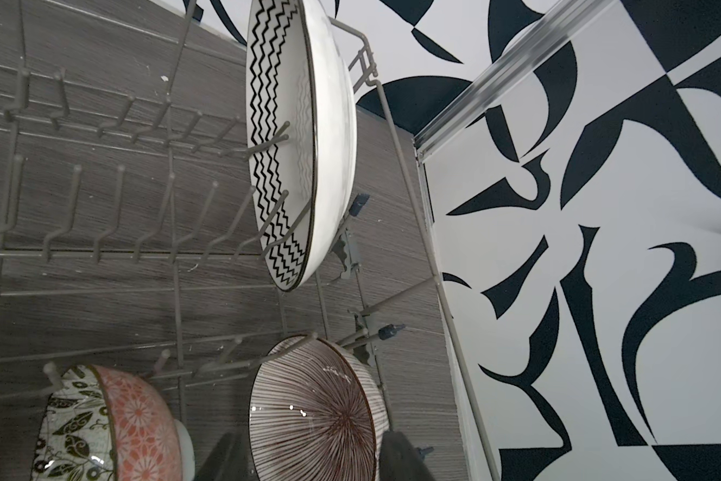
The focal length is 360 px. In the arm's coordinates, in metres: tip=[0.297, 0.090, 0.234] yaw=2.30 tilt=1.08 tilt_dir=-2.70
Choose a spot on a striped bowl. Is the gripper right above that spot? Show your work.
Striped bowl: at (317, 420)
Where the gripper would land: (178, 466)
Gap right in the image ≈ 0.079 m
Gap up in the image ≈ 0.027 m
Image right, in the arm's axes = (cos(yaw), sin(yaw)) = (cos(2.30), sin(2.30)) = (-0.666, 0.746)
Image up, in the arm's axes = (-sin(yaw), cos(yaw)) = (-0.746, -0.666)
Move = gap right × image right + gap up × image up = 0.079 × (-0.666, 0.746) + 0.027 × (-0.746, -0.666) = (-0.073, 0.041) m
Goal = tip + move = (0.297, 0.090) + (-0.073, 0.041) = (0.224, 0.131) m
Distance to move = √((-0.073)² + 0.041²) = 0.084 m
Lined up (within 0.02 m)? 0.084 ≥ 0.02, so no
